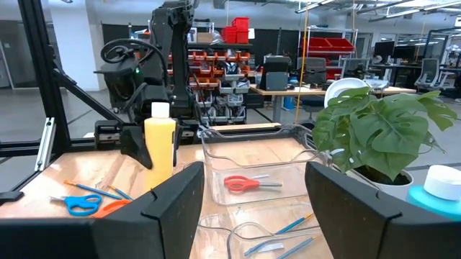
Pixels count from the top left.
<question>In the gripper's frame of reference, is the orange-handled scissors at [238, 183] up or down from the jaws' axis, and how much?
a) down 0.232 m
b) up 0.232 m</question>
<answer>a</answer>
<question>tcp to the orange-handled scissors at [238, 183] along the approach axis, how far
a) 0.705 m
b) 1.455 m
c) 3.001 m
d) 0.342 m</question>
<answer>d</answer>
